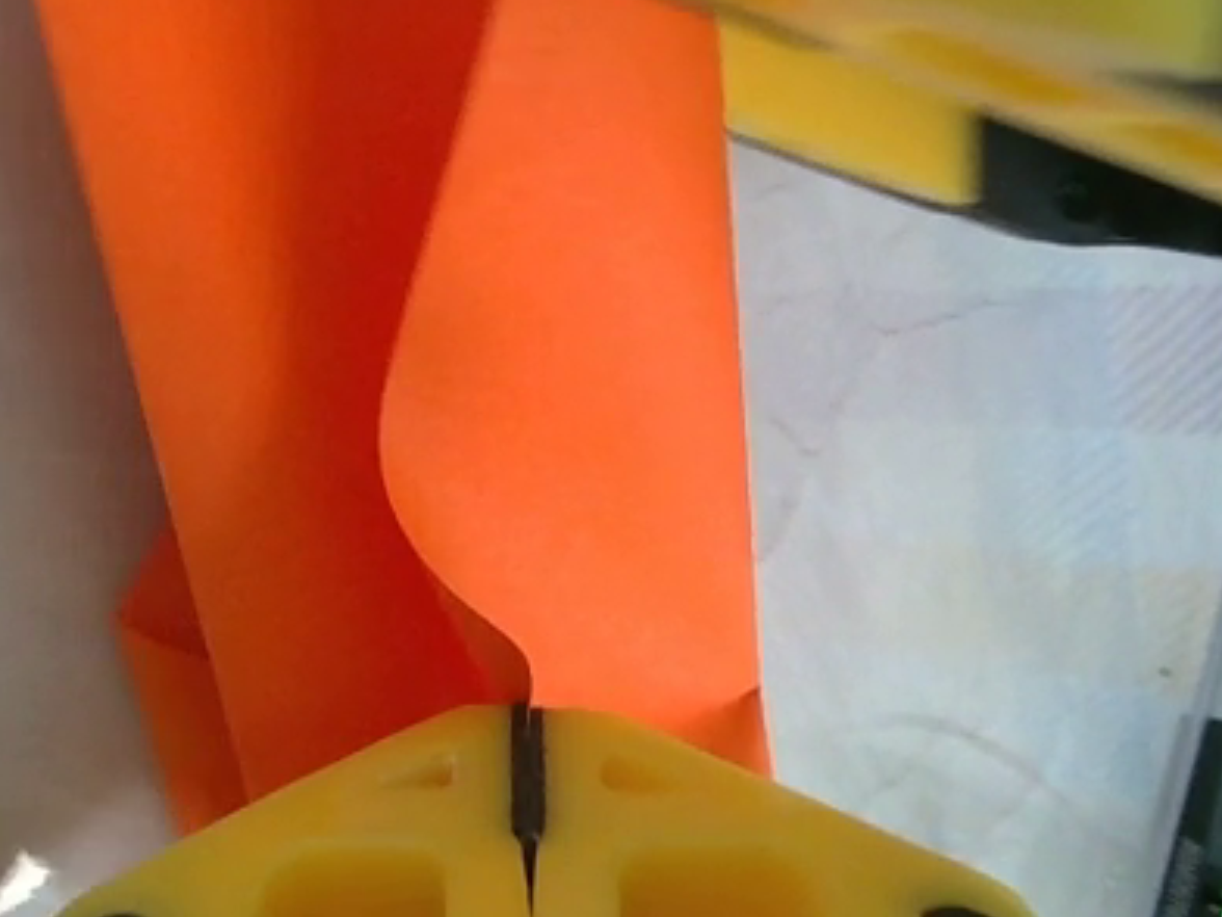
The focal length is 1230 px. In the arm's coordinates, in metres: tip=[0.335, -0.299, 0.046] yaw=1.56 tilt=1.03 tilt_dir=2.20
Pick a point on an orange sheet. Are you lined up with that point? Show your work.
Orange sheet: pixel (403, 163)
Going straight down, the gripper lands at: (276, 726)
Error right in the picture ≈ -0.008 m, after correcting for the viewing angle (in raw pixels, the point is right of the landing spot)
Error up in the picture ≈ 0.047 m
Picture right, in the arm's axes = (cos(yaw), sin(yaw)) = (cos(1.56), sin(1.56)) = (0.011, 1.000)
Picture up, in the arm's axes = (-sin(yaw), cos(yaw)) = (-1.000, 0.011)
Move = error right × picture right + error up × picture up = -0.008 × (0.011, 1.000) + 0.047 × (-1.000, 0.011) = (-0.047, -0.007) m
New position = tip + move = (0.335, -0.299) + (-0.047, -0.007) = (0.288, -0.306) m
Length of the move = √((-0.047)² + (-0.007)²) = 0.048 m
Lined up (within 0.02 m)? 0.048 ≥ 0.02, so no
